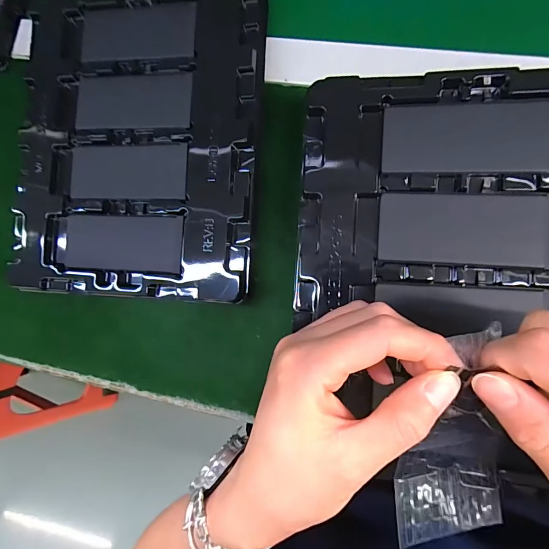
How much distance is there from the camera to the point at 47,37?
0.33 metres

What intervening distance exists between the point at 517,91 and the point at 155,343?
0.34 metres

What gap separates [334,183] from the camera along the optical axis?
0.822ft

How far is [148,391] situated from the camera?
33.4cm

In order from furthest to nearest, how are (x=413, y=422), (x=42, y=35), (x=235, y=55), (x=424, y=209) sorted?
(x=42, y=35)
(x=235, y=55)
(x=424, y=209)
(x=413, y=422)

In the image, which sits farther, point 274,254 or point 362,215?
point 274,254

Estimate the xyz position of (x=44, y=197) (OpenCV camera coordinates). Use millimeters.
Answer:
(-207, -70, 328)

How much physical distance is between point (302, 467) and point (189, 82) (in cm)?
29.8

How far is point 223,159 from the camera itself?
294mm

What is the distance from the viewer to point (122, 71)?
0.32m

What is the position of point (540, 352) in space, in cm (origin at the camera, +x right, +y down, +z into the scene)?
(9.7, 2.8, 13.0)

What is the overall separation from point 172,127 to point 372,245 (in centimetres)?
19.6

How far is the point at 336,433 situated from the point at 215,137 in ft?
0.79

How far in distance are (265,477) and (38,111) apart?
36.2 centimetres

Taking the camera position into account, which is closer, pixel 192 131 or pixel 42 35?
pixel 192 131

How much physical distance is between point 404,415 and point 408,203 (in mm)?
151

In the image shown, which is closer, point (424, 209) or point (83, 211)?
point (424, 209)

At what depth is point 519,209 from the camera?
23.0 centimetres

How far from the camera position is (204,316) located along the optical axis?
1.058 ft

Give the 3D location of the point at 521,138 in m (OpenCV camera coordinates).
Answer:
(0.163, -0.090, 0.231)

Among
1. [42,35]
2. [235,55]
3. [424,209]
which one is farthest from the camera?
[42,35]

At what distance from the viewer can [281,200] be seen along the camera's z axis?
1.040ft

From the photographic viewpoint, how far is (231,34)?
11.70 inches
